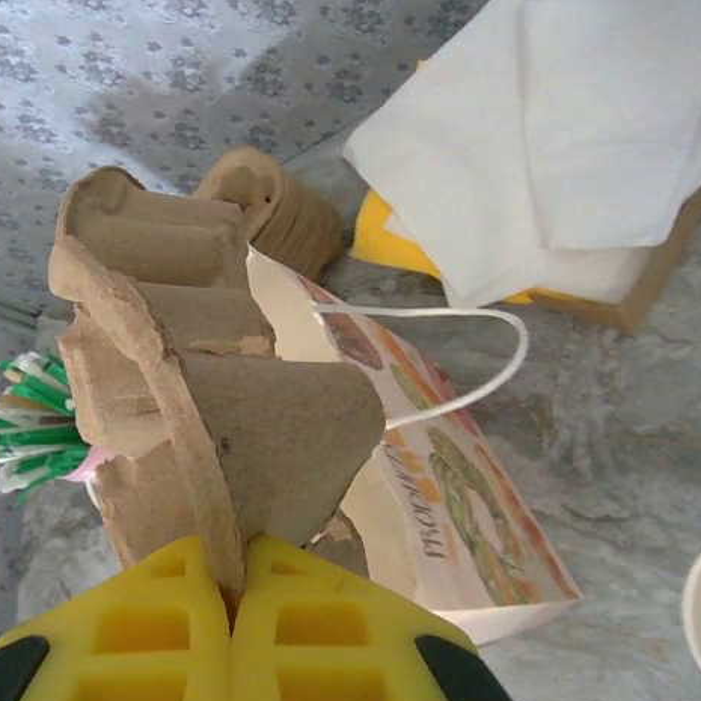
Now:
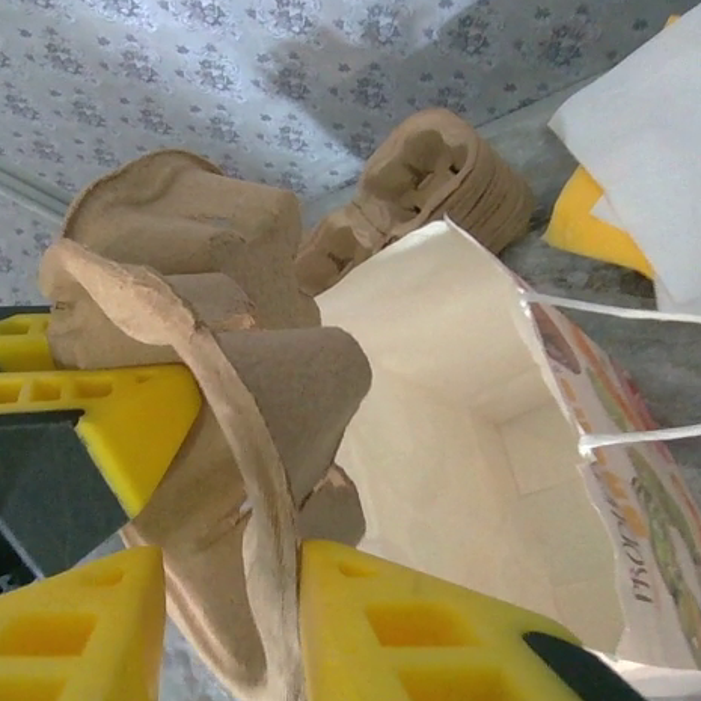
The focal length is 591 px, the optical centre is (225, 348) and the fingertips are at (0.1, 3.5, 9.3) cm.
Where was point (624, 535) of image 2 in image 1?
[416, 504]
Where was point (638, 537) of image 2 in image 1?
[432, 503]
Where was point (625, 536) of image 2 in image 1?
[417, 504]
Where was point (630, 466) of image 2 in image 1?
[429, 443]
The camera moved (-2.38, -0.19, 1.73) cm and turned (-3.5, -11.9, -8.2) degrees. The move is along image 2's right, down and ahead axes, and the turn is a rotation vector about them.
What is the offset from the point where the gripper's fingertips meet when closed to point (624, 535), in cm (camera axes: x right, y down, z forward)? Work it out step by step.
Same point in image 1: (416, 504)
Lens distortion: small
With the camera's turn undone = (416, 504) rotated by (3.5, 11.9, 8.2) degrees = (534, 515)
Parallax in x = 534 - 624 = -90 px
Pixels from centre = 534 - 225 = 309 px
Depth = (focal length · move right - pixels from centre · move ahead) / parallax = (591 · (-2.38) - 309 · 1.73) / (-90) = (-1406.58 - 534.57) / (-90) = -1941.15 / (-90) = 21.6 cm
Right of the camera ≈ 14.8 cm
Down from the camera ≈ 6.9 cm
From the fingertips = (right, down, depth) - fingertips = (14.8, 6.9, 21.6) - (0.1, 3.5, 9.3) = (14.7, 3.4, 12.3) cm
Is that point where the fingertips would close? no
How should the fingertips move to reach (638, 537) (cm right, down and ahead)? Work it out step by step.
Same point in image 1: (432, 503)
Lens distortion: small
With the camera's turn undone = (432, 503) rotated by (3.5, 11.9, 8.2) degrees = (553, 517)
Parallax in x = 553 - 638 = -85 px
Pixels from centre = 553 - 225 = 328 px
Depth = (focal length · move right - pixels from centre · move ahead) / parallax = (591 · (-2.38) - 328 · 1.73) / (-85) = (-1406.58 - 567.44) / (-85) = -1974.02 / (-85) = 23.2 cm
Right of the camera ≈ 16.4 cm
Down from the camera ≈ 7.5 cm
From the fingertips = (right, down, depth) - fingertips = (16.4, 7.5, 23.2) - (0.1, 3.5, 9.3) = (16.3, 4.0, 13.9) cm
Is that point where the fingertips would close? no
